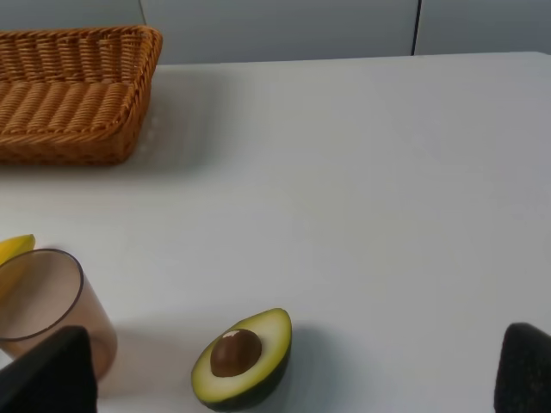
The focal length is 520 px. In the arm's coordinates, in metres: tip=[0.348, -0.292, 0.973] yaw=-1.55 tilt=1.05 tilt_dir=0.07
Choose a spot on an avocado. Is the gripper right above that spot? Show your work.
Avocado: at (239, 369)
Spot straight below the gripper: below the image
Error right in the image ≈ -0.048 m
Error up in the image ≈ 0.080 m
Image right, in the arm's axes = (cos(yaw), sin(yaw)) = (cos(-1.55), sin(-1.55)) = (0.021, -1.000)
Image up, in the arm's axes = (-sin(yaw), cos(yaw)) = (1.000, 0.021)
Move = error right * image right + error up * image up = -0.048 * (0.021, -1.000) + 0.080 * (1.000, 0.021) = (0.079, 0.050) m
New position = tip + move = (0.348, -0.292) + (0.079, 0.050) = (0.427, -0.242) m
Length of the move = sqrt(0.079^2 + 0.050^2) = 0.093 m
Lined up (within 0.02 m)? 0.093 >= 0.02, so no
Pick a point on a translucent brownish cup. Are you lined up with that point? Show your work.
Translucent brownish cup: at (46, 292)
Spot straight below the gripper: below the image
Error right in the image ≈ -0.185 m
Error up in the image ≈ 0.133 m
Image right, in the arm's axes = (cos(yaw), sin(yaw)) = (cos(-1.55), sin(-1.55)) = (0.021, -1.000)
Image up, in the arm's axes = (-sin(yaw), cos(yaw)) = (1.000, 0.021)
Move = error right * image right + error up * image up = -0.185 * (0.021, -1.000) + 0.133 * (1.000, 0.021) = (0.129, 0.188) m
New position = tip + move = (0.348, -0.292) + (0.129, 0.188) = (0.477, -0.104) m
Length of the move = sqrt(0.129^2 + 0.188^2) = 0.228 m
Lined up (within 0.02 m)? 0.228 >= 0.02, so no
